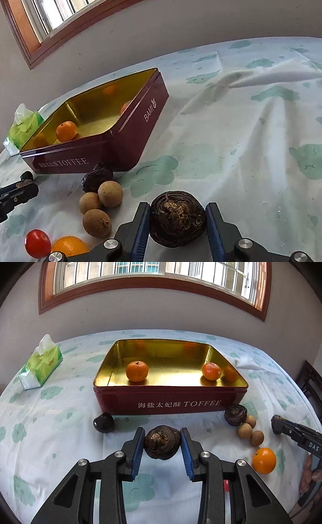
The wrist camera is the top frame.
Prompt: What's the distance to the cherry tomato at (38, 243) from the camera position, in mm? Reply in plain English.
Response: Roughly 131 millimetres from the viewpoint.

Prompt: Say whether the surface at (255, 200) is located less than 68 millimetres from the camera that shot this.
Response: No

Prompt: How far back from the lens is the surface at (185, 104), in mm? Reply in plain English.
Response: The surface at (185, 104) sits about 272 millimetres away.

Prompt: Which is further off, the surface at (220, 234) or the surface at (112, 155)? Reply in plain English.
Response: Farther: the surface at (112, 155)

